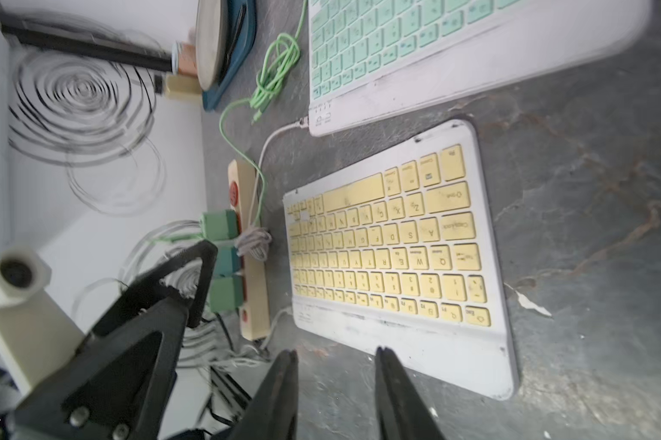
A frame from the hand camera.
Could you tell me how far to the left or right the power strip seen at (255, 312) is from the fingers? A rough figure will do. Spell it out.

twelve centimetres left

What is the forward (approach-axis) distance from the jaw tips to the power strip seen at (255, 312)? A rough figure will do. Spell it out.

twenty-four centimetres

